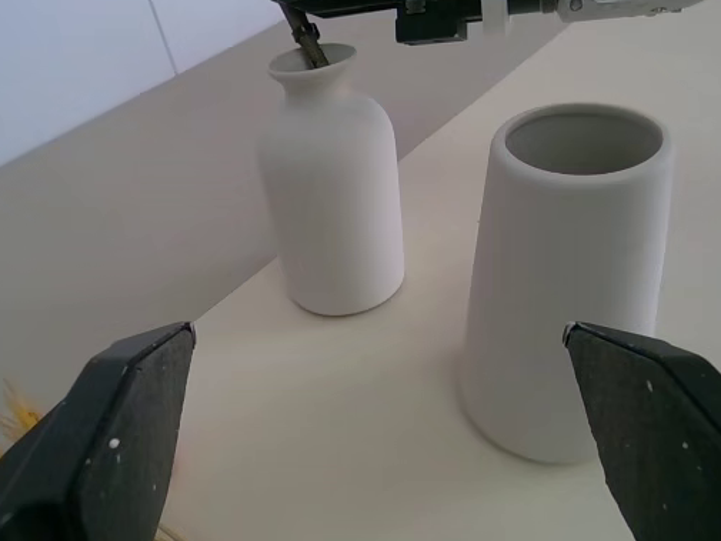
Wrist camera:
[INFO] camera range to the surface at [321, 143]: 0.272m
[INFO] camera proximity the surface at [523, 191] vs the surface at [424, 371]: The surface at [523, 191]
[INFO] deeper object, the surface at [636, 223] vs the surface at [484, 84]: The surface at [484, 84]
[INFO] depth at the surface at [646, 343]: 0.087m
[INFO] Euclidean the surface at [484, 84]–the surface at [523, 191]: 0.411m
